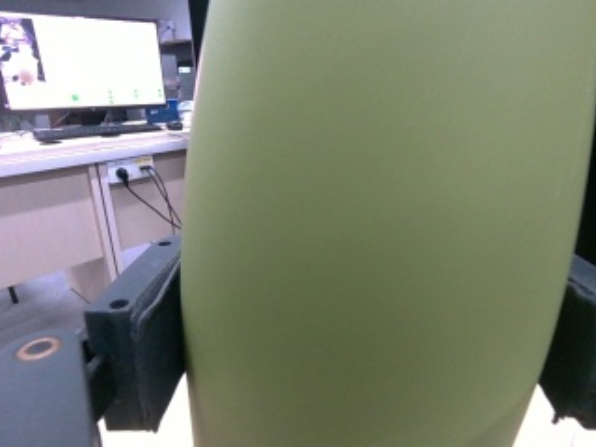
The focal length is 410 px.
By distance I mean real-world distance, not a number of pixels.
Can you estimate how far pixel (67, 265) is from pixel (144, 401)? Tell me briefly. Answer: Estimated: 159 cm.
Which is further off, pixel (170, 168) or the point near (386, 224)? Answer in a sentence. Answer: My answer is pixel (170, 168).
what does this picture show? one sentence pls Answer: A close-up of a smooth green object between two dark gripper fingers, with a computer desk in the background on the left.
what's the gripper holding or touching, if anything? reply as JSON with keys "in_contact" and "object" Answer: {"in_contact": true, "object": "smooth olive-green object with curved sides"}
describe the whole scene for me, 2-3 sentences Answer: A smooth, olive-green object with curved sides fills most of the view, with dark gripper fingers on either side of it. Behind it on the left is a desk with a monitor that's switched on, a keyboard and a mouse. Below the desktop there's a power outlet with black cables plugged in.
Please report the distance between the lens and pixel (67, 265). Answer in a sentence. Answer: The depth is 145 cm.
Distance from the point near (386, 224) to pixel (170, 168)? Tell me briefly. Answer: About 166 cm.
